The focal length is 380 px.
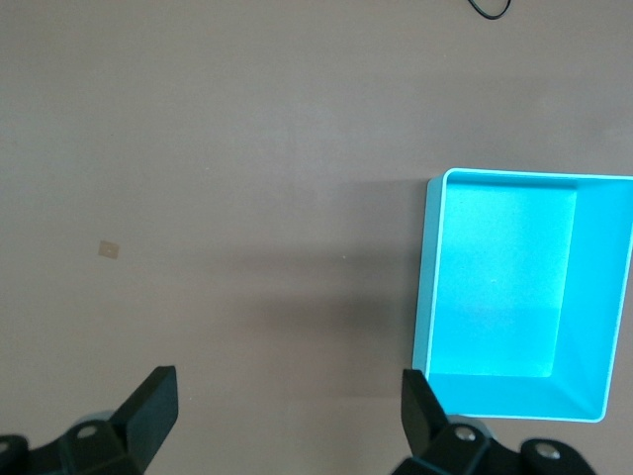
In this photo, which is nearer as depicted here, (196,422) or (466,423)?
(466,423)

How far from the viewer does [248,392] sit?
0.603 metres

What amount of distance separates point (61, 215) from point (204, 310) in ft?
0.834

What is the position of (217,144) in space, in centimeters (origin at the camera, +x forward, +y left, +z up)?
(55.2, 14.7, 13.6)

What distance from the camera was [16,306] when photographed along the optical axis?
585 millimetres

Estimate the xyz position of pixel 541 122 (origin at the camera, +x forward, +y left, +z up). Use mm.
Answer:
(547, -321, 168)

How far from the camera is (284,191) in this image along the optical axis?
1.840ft

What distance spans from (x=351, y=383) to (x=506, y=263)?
0.987 ft

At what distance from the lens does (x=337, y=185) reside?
0.560 meters

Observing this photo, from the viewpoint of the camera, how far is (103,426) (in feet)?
0.358

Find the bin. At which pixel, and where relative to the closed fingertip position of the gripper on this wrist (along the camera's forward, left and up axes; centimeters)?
(426, 298), offset (36.4, -16.0, -2.2)

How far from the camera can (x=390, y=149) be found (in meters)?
0.553

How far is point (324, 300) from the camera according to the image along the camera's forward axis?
0.583 meters

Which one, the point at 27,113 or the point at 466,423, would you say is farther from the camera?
the point at 27,113

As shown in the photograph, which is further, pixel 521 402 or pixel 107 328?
pixel 107 328

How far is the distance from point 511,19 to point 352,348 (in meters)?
0.528

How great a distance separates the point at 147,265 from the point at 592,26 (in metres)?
0.725

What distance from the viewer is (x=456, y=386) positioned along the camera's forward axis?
1.850 ft
